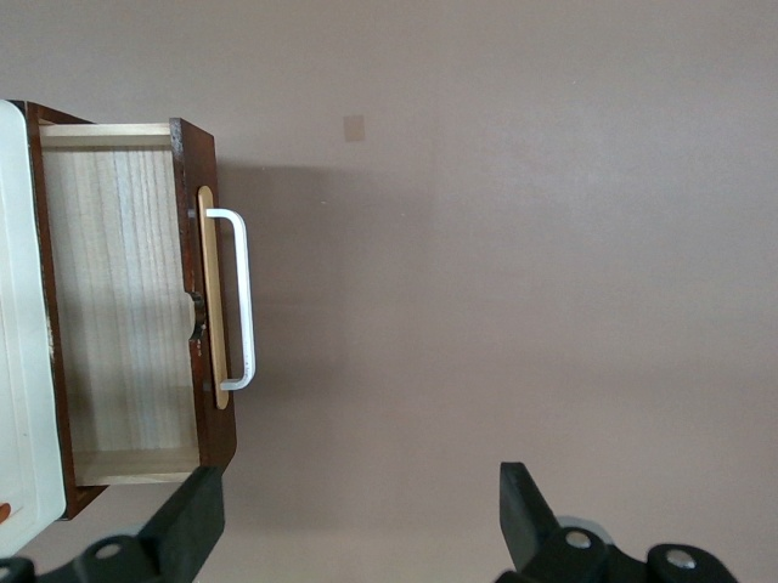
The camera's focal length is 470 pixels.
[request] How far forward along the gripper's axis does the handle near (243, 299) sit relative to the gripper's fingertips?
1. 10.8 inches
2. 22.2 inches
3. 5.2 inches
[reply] 1. 10.8 inches
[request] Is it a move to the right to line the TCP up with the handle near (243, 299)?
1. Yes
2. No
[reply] 2. No
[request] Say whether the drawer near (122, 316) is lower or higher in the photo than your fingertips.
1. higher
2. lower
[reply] 1. higher
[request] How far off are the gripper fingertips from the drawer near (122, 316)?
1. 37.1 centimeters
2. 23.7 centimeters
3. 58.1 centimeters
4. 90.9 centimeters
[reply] 1. 37.1 centimeters
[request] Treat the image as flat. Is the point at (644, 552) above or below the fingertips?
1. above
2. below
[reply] 2. below
